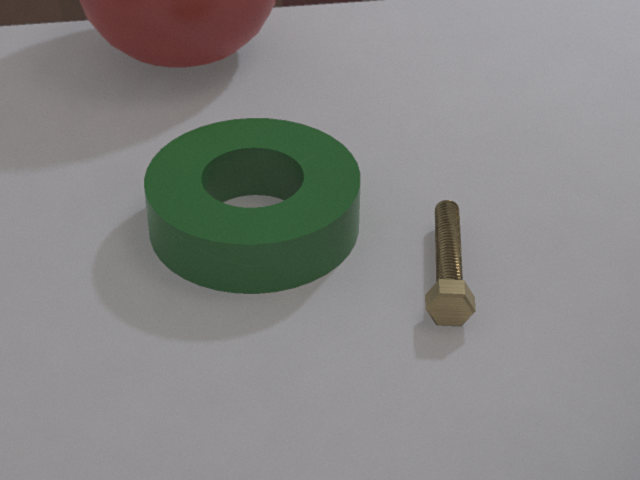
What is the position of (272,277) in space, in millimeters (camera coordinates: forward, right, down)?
(342, -14, 11)

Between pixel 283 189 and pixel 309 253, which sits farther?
pixel 283 189

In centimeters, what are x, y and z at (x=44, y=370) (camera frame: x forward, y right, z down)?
(31.9, -7.6, 3.6)

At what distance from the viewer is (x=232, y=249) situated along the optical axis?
0.334m

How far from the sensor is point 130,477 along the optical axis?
29.0 centimetres

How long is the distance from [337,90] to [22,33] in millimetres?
134

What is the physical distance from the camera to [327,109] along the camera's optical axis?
0.425 metres

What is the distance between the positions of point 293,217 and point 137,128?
98 millimetres

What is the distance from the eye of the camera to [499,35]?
18.49 inches

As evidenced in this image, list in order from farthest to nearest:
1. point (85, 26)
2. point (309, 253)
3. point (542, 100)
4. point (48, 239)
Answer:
point (85, 26) > point (542, 100) > point (48, 239) > point (309, 253)

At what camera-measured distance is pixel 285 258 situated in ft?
1.111

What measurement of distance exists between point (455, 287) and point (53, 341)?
0.115m

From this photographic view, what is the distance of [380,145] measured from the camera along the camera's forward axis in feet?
1.335

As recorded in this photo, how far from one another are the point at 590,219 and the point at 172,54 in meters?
0.161

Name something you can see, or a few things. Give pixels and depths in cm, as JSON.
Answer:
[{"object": "bolt", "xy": [450, 285], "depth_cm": 32.9}]

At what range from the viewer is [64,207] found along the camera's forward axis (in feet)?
1.239

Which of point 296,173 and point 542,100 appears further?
point 542,100

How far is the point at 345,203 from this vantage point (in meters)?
0.349
